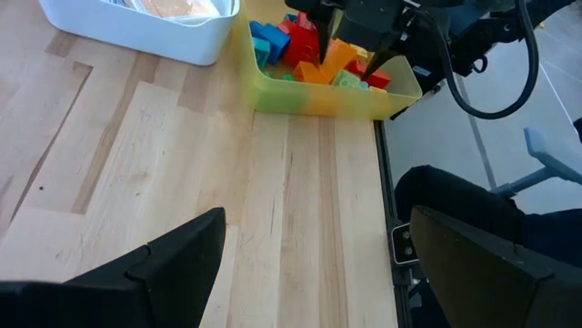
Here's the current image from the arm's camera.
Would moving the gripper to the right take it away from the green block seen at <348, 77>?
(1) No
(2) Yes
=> (1)
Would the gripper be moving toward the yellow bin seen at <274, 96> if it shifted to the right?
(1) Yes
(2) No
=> (2)
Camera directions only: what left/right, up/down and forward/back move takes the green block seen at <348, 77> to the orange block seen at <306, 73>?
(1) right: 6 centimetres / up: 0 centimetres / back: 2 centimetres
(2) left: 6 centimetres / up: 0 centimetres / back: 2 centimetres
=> (2)
